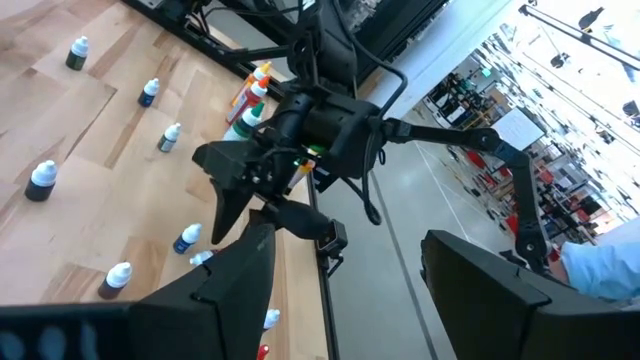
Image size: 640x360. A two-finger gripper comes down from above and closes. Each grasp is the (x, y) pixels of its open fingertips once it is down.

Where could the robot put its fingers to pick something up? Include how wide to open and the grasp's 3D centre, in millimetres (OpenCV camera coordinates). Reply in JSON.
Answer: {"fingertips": [[140, 89], [155, 105]], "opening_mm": 35, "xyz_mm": [-259, -128, 477]}

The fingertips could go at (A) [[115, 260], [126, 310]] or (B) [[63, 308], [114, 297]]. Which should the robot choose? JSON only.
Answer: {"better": "A", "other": "finger_hits_object"}

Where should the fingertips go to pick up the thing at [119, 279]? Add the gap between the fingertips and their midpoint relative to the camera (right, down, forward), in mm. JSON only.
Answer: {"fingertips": [[91, 277], [134, 293]], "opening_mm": 38, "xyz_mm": [-190, 93, 291]}

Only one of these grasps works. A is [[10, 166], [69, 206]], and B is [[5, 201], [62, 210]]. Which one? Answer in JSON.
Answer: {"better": "A", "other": "misses"}

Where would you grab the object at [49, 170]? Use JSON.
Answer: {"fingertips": [[11, 182], [66, 190]]}

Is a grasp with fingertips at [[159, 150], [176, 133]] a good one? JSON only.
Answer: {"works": true}

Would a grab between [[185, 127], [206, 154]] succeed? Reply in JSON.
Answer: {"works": false, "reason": "misses"}

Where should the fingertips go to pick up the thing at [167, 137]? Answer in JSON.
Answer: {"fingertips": [[161, 132], [174, 151]]}

